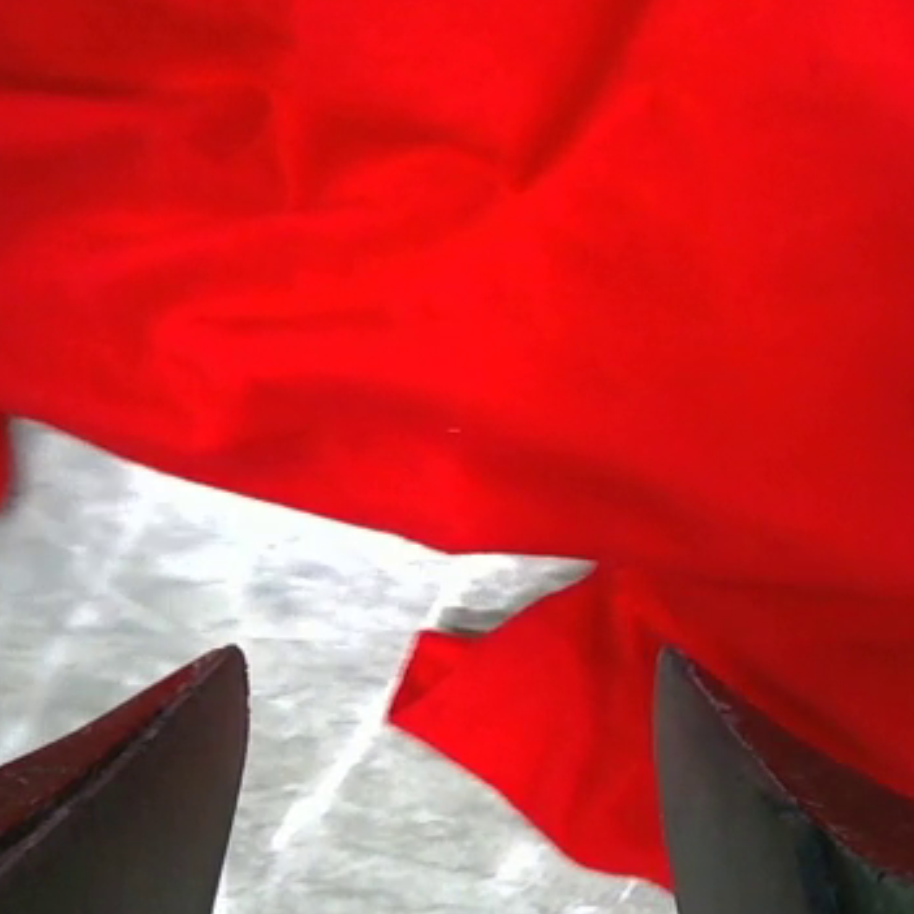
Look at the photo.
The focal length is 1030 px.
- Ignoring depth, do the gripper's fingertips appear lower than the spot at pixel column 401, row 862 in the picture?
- no
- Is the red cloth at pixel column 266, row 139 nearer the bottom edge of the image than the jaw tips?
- no
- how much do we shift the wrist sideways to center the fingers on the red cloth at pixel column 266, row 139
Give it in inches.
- left: 1.6 in
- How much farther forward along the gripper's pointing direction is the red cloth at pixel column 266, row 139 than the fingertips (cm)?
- about 11.8 cm
